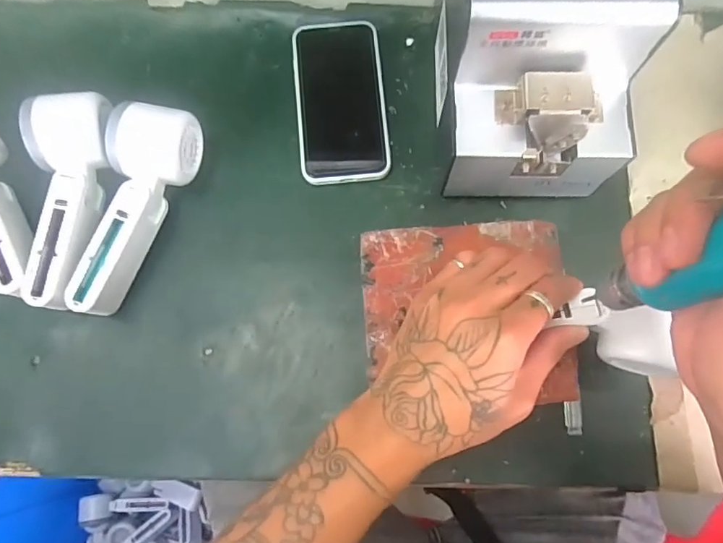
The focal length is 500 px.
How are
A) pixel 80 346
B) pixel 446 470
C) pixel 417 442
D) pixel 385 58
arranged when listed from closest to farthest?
pixel 417 442
pixel 446 470
pixel 80 346
pixel 385 58

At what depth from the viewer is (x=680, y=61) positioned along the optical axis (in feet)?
1.466

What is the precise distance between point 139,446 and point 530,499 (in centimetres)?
38.0

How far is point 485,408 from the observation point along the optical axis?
27.0 centimetres

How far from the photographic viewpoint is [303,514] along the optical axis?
0.276 metres

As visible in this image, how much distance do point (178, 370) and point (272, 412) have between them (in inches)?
3.15

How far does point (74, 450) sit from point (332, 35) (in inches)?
15.47

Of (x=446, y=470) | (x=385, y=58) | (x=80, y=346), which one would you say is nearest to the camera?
(x=446, y=470)

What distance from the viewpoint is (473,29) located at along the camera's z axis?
29.9 centimetres

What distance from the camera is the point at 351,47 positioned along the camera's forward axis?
1.430 feet

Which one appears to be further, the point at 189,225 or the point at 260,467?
the point at 189,225

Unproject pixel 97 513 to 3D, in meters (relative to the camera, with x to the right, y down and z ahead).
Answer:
(-0.503, 0.461, 0.970)

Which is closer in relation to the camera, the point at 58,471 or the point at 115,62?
the point at 58,471

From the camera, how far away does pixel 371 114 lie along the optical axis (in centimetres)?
42.4

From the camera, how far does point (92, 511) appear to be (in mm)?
965

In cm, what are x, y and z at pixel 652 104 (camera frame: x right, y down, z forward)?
(27.3, -15.7, 46.2)

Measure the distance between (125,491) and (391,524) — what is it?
27.79 inches

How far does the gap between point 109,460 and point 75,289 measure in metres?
0.130

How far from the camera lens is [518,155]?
1.114ft

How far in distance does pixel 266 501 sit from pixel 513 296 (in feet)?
0.606

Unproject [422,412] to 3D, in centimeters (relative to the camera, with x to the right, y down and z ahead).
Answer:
(3.4, 7.8, 27.8)

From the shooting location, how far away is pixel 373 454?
28.0 centimetres

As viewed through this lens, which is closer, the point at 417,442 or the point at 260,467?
the point at 417,442
